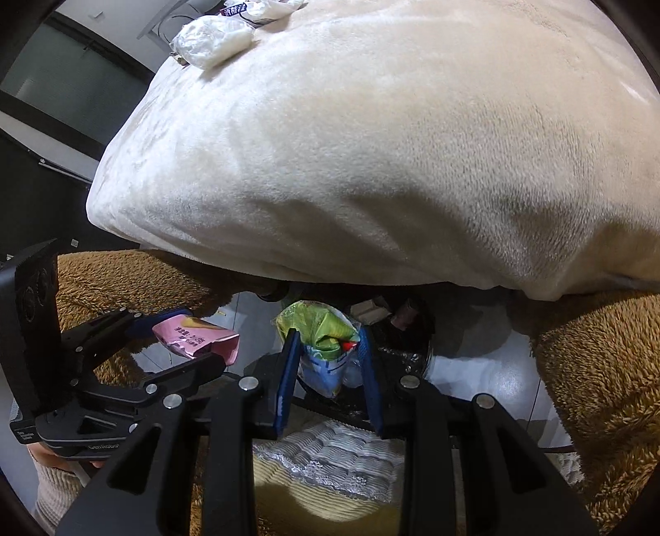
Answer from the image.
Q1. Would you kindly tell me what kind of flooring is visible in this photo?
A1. Pale, shiny tiles

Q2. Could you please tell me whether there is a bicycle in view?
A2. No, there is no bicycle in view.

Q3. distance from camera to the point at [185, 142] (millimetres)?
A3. 127 mm

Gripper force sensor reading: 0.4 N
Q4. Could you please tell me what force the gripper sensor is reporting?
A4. The gripper force sensor is reporting 0.4 N.

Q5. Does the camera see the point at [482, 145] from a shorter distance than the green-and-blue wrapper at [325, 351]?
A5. yes

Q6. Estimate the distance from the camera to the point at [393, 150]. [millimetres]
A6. 80 mm

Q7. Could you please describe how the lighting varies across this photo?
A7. Bright above, shadowy below

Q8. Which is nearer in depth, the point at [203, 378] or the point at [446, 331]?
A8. the point at [203, 378]

